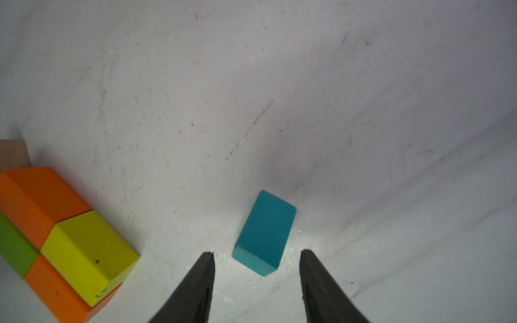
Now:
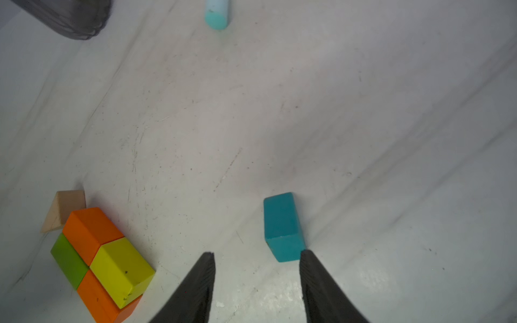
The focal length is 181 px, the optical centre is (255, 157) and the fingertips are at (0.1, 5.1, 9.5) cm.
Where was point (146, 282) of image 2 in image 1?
[127, 270]
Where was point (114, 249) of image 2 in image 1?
[76, 230]
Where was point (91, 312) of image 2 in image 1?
[49, 307]
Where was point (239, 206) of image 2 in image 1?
[262, 183]
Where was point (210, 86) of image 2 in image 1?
out of view
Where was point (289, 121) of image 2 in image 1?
[352, 66]
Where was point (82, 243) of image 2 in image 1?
[26, 219]
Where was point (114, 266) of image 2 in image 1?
[78, 253]
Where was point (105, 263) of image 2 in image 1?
[64, 248]
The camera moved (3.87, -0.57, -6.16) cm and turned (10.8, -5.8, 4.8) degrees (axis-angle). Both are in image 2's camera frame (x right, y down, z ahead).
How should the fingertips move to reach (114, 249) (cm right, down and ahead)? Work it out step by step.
Same point in image 1: (76, 230)
Lens distortion: small, but non-square pixels can throw off triangulation
Depth ≈ 20.5 cm
Right of the camera ≈ -16.0 cm
Down from the camera ≈ 9.8 cm
From the fingertips = (right, down, depth) - fingertips = (-16.0, 9.8, 20.5) - (0.1, 5.1, 9.5) = (-16.1, 4.7, 11.0) cm
Would the fingertips close on that exact spot? no
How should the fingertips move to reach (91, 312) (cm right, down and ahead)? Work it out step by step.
Same point in image 1: (49, 307)
Lens distortion: small
Corrected for the turn = (49, 307) rotated by (-10.8, 5.8, -4.8) degrees = (67, 372)
Disparity in y = 372 - 312 = 60 px
Pixels from centre = 372 - 157 = 215 px
Depth = (focal length × move down - pixels from centre × move ahead) / disparity = (181 × (-0.57) - 215 × (-6.16)) / 60 = (-103.17 - (-1324.4)) / 60 = 1221.23 / 60 = 20.4 cm
Right of the camera ≈ -18.5 cm
Down from the camera ≈ 16.3 cm
From the fingertips = (right, down, depth) - fingertips = (-18.5, 16.3, 20.4) - (0.1, 5.1, 9.5) = (-18.6, 11.2, 10.9) cm
Would the fingertips close on that exact spot? no
